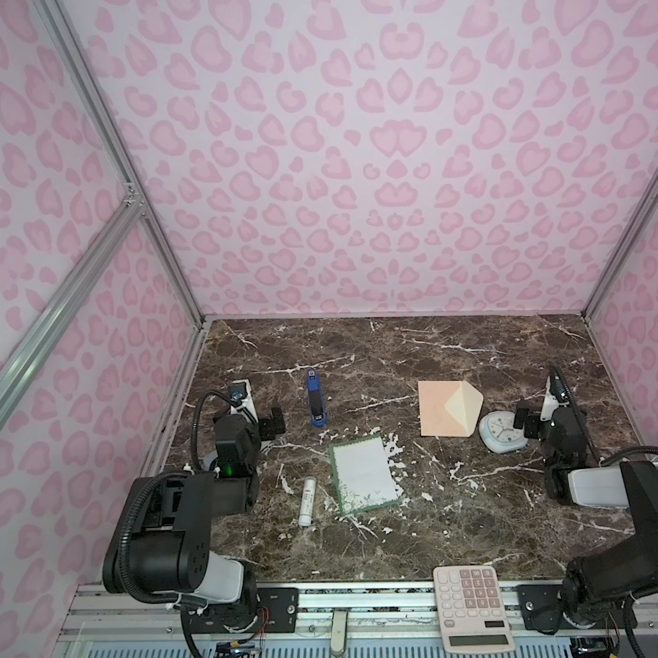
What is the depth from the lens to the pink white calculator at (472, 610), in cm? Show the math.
Edges: (439, 614), (505, 605)
True span ~ 12.1 cm
Apparent span = sqrt((505 - 439)**2 + (614 - 605)**2) = 67 px
Focal length ~ 410 px
Distance = focal length * true span / apparent span = 410 * 12.1 / 67 = 74.0 cm
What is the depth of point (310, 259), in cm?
111.8
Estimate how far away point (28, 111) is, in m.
0.675
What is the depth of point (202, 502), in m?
0.479
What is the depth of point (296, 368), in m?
1.111
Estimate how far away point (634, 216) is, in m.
1.013
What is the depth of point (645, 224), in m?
1.002
